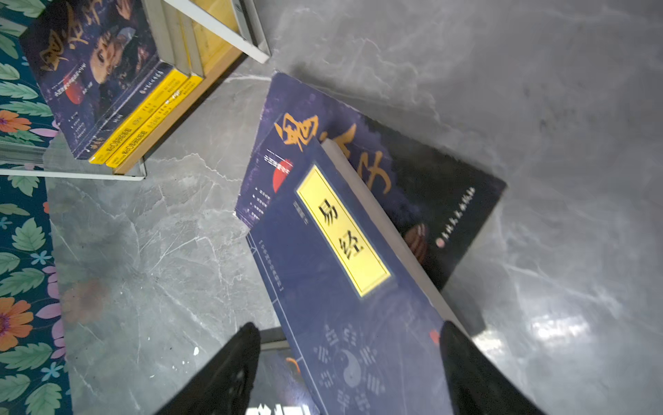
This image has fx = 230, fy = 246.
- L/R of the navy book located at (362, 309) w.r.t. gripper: Right.
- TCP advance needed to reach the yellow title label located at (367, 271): 62 millimeters.
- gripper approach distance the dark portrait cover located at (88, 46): 242 millimeters.
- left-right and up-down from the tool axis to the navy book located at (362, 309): Right 13 millimeters, down 50 millimeters.
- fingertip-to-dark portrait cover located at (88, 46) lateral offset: Left 281 millimeters.
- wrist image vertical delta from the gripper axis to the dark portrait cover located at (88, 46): Up 113 millimeters.
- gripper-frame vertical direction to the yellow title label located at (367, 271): Down.
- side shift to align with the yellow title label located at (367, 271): Right 16 millimeters.
